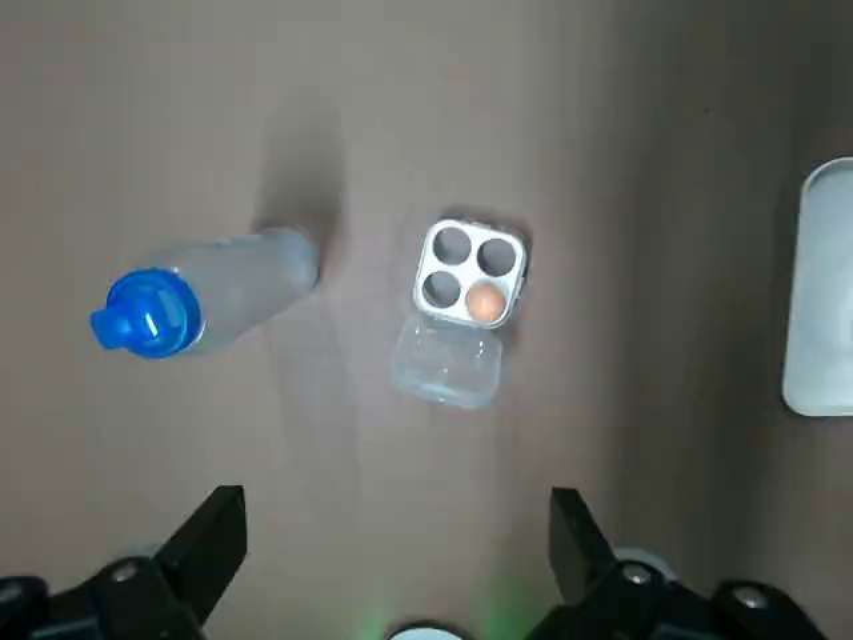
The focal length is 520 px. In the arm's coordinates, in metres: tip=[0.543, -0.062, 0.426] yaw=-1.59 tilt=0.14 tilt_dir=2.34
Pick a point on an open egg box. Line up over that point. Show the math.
Open egg box: at (467, 275)
Where the gripper would land: (463, 291)
Error right in the picture ≈ 0.003 m
Error up in the picture ≈ 0.017 m
Picture right, in the arm's axes = (cos(yaw), sin(yaw)) = (cos(-1.59), sin(-1.59)) = (-0.019, -1.000)
Picture up, in the arm's axes = (-sin(yaw), cos(yaw)) = (1.000, -0.019)
Move = error right × picture right + error up × picture up = 0.003 × (-0.019, -1.000) + 0.017 × (1.000, -0.019) = (0.017, -0.003) m
Goal = tip + move = (0.543, -0.062) + (0.017, -0.003) = (0.560, -0.065) m
Distance to move = √(0.017² + (-0.003)²) = 0.017 m
Lined up before moving (within 0.02 m)? 0.017 < 0.02, so yes
